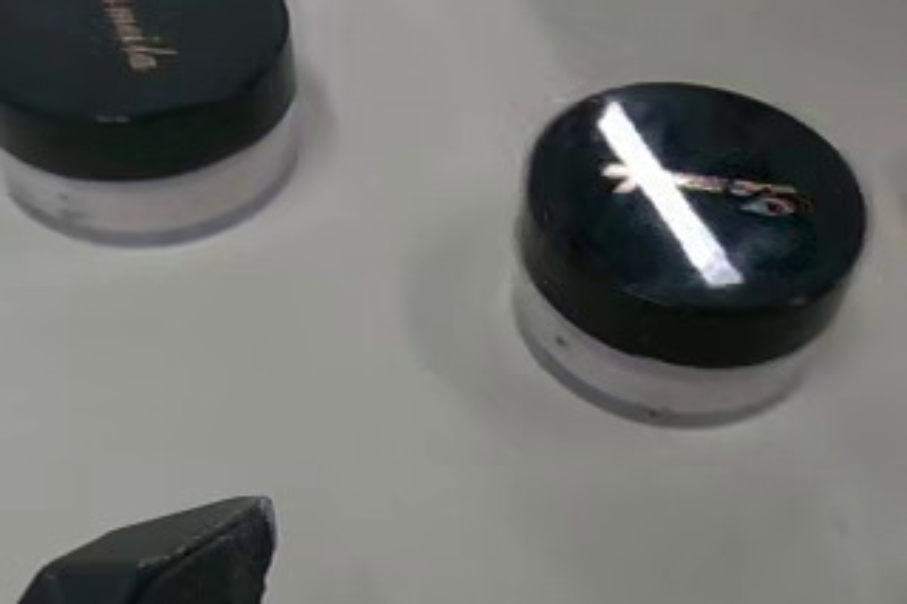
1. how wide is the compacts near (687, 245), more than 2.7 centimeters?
yep
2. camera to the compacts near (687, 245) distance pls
approximately 15.9 centimeters
